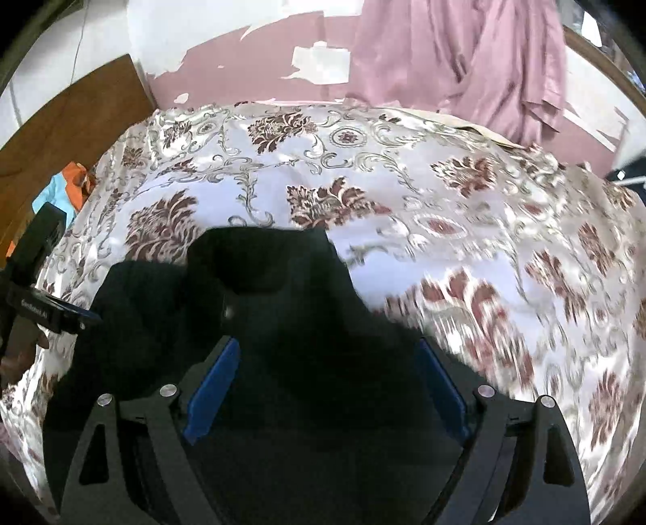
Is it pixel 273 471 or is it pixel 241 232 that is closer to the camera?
pixel 273 471

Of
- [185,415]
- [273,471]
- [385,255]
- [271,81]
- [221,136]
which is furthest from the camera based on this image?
[271,81]

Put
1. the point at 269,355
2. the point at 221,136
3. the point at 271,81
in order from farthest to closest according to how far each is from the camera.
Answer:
the point at 271,81, the point at 221,136, the point at 269,355

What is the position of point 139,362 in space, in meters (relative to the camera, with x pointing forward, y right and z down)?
(0.211, -0.199, 0.092)

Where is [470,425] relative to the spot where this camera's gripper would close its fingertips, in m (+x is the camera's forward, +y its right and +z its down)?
(-0.071, 0.045, 0.009)

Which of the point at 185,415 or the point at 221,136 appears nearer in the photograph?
the point at 185,415

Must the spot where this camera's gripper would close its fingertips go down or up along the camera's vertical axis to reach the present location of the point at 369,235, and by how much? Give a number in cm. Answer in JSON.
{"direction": "up", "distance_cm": 9.5}

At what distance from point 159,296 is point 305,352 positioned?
0.608 feet

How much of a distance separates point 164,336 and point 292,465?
18.8cm

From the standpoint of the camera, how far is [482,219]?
328mm

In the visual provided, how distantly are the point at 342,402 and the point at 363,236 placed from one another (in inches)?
8.65

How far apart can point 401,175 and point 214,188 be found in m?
0.345

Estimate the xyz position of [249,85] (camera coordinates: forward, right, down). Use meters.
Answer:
(0.767, -0.294, -0.786)

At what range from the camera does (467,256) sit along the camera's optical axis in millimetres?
266

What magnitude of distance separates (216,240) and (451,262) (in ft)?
0.870

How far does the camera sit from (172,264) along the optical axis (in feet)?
0.923

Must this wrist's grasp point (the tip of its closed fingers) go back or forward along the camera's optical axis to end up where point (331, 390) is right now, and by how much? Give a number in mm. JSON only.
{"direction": "forward", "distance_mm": 63}

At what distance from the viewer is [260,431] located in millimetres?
172

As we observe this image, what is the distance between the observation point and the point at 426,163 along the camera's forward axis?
1.479 feet

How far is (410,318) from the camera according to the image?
23.4 cm

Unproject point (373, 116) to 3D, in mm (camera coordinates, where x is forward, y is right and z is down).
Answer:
(523, 129, -401)

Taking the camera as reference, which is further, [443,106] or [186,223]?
[443,106]

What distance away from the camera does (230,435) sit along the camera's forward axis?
6.65 inches

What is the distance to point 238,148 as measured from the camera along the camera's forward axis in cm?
53.2

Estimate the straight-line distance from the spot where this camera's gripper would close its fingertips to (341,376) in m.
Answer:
0.083

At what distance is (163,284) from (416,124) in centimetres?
66.4

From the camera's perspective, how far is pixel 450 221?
33.7 cm
